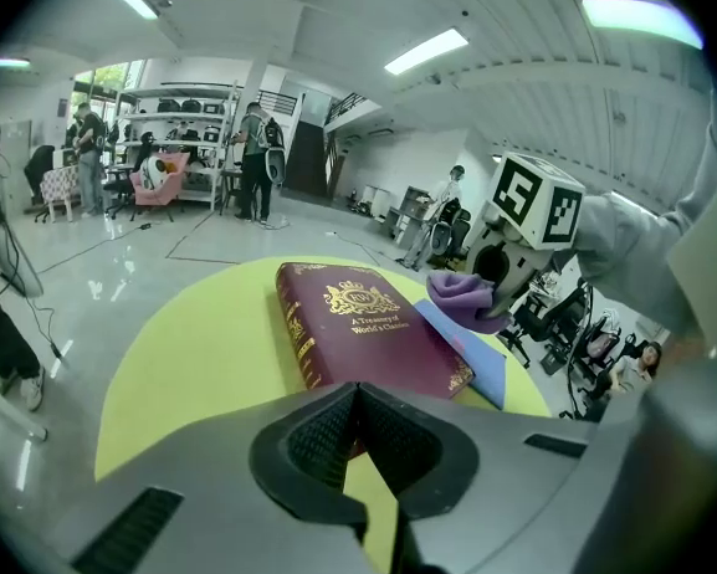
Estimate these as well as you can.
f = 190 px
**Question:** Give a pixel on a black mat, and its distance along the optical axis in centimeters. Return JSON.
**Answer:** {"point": null, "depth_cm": null}

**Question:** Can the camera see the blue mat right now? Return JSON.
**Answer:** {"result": true}

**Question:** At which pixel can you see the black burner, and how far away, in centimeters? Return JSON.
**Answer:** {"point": null, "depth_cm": null}

